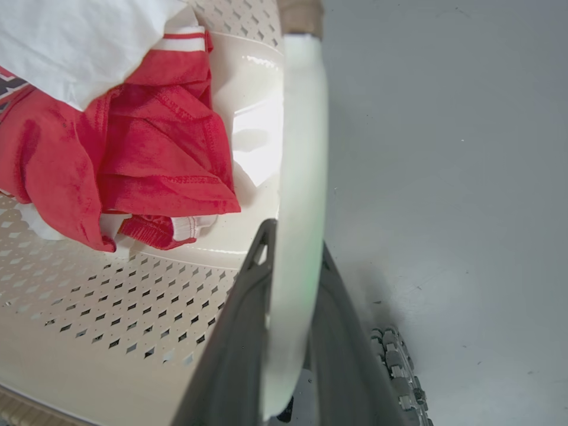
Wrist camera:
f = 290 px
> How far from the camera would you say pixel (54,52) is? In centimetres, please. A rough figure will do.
About 18 cm
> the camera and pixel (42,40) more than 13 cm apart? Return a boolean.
True
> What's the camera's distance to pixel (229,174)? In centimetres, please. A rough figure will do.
About 24 cm
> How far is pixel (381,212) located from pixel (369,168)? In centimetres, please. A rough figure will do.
About 8 cm
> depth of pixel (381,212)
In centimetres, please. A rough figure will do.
About 47 cm
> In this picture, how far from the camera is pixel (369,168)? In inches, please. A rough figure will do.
About 17 in
